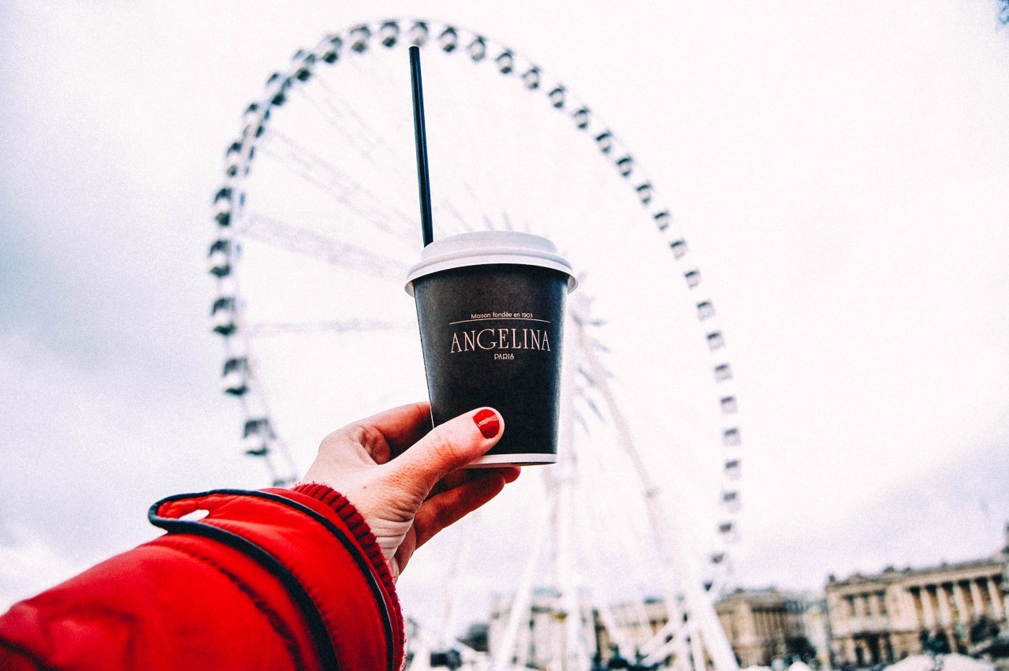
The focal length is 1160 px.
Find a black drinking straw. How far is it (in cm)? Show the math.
Location: (420, 145)
Edge pixels: (414, 46), (428, 244)
Apparent size = √((428 - 414)² + (244 - 46)²) = 198 px
Actual size ≈ 10.0 cm
Depth = focal length × actual size / apparent size = 1160 × 10.0 / 198 = 58.6 cm
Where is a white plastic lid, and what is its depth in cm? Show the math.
Location: (489, 253)
Edge pixels: (422, 255), (569, 263)
Apparent size = √((569 - 422)² + (263 - 255)²) = 147 px
Actual size ≈ 6.7 cm
Depth = focal length × actual size / apparent size = 1160 × 6.7 / 147 = 52.9 cm
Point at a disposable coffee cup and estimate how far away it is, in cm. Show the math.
Location: (496, 336)
Edge pixels: (475, 233), (519, 464)
Apparent size = √((519 - 475)² + (464 - 233)²) = 235 px
Actual size ≈ 10.5 cm
Depth = focal length × actual size / apparent size = 1160 × 10.5 / 235 = 51.8 cm
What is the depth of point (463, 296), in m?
0.517
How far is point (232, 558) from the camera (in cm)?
34.9
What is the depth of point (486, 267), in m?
0.517
